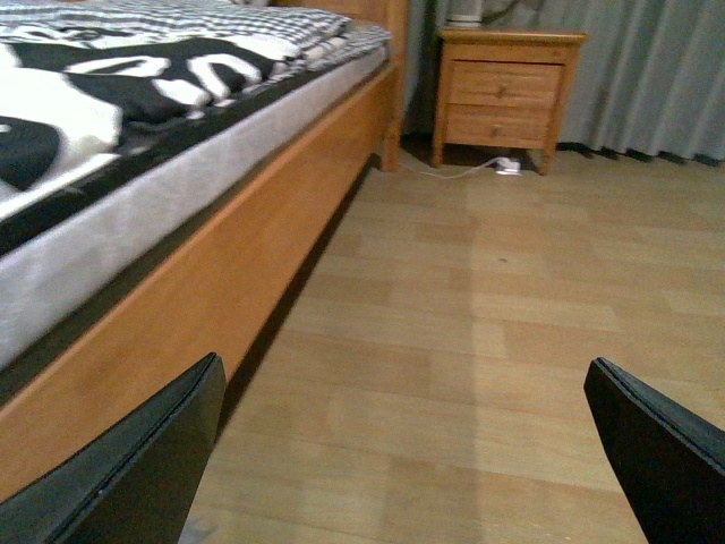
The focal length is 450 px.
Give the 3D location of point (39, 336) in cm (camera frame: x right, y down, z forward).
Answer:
(-18.1, 3.2, 25.2)

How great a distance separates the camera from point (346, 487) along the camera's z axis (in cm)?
63.2

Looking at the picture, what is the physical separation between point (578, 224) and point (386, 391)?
35.24 inches

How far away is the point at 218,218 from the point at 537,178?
58.87 inches

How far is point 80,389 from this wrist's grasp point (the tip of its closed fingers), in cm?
25.5

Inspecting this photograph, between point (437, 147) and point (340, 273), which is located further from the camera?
point (437, 147)

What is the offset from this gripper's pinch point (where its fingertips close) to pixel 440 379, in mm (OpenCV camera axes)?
(132, 160, 713)

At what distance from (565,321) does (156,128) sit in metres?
0.870

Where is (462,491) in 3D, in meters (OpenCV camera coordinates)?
(0.141, 0.299, 0.631)

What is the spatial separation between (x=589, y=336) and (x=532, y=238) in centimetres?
41.1

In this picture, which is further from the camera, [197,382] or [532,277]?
[532,277]

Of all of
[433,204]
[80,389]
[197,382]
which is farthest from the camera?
[433,204]

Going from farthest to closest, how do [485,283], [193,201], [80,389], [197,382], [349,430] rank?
[485,283], [349,430], [193,201], [80,389], [197,382]

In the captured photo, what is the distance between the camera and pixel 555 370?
0.836 metres

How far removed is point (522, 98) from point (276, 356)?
1301mm

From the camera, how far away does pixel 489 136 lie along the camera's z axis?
5.485 feet

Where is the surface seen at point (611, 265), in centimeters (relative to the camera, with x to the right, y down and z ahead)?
(63.3, -3.2, 114.2)

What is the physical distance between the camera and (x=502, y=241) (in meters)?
1.237

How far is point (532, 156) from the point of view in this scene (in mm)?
1881

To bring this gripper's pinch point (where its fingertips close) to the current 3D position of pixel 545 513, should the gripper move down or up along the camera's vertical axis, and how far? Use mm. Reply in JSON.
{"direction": "down", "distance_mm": 296}

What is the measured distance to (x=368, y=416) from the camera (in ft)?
2.429

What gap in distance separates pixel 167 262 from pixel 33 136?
4.95 inches

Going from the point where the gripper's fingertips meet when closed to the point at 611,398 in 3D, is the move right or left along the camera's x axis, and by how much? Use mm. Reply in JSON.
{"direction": "right", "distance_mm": 41}

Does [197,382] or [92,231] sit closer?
[197,382]

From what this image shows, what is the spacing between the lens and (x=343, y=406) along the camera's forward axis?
29.81 inches

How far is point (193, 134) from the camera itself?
1.289 ft

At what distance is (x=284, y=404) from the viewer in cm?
75.5
